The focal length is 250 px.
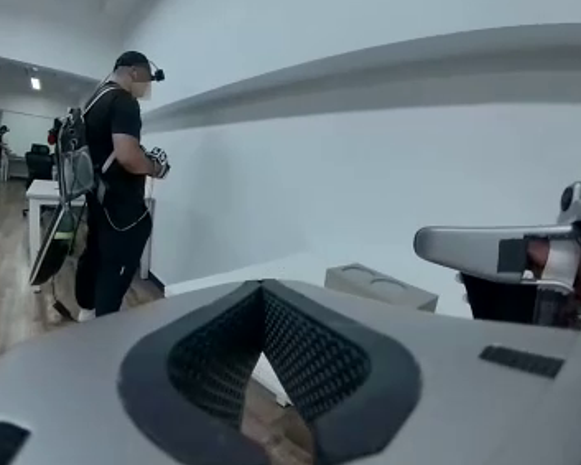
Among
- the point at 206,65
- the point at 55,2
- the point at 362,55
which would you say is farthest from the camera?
the point at 55,2

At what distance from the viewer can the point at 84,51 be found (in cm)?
204.8

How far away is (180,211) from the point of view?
173.4 cm

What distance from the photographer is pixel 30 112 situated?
2.505 meters

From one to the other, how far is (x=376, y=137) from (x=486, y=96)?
1.294 feet

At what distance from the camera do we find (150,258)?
6.988ft

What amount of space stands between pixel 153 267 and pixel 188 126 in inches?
51.37

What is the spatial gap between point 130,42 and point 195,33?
1875 millimetres

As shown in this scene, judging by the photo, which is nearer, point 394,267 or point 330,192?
point 394,267

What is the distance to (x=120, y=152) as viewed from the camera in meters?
0.893

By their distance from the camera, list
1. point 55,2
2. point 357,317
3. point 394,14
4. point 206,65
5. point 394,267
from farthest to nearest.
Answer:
1. point 55,2
2. point 206,65
3. point 394,267
4. point 394,14
5. point 357,317

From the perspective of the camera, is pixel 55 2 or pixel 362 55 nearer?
pixel 362 55

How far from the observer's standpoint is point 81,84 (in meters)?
2.734

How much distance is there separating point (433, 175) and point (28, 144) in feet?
17.111

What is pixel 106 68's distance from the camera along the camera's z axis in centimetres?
236.9

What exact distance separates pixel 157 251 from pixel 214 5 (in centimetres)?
198.1

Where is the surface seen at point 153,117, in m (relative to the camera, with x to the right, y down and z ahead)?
(-1.243, -0.991, 1.870)

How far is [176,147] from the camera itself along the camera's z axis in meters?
1.716

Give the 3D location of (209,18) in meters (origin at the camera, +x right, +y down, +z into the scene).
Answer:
(-0.485, -1.303, 1.112)

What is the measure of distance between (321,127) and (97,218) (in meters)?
1.130

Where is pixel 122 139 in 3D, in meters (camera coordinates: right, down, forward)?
(-0.735, -0.373, 0.883)

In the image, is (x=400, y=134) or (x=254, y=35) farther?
(x=254, y=35)

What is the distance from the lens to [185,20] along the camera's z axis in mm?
1294
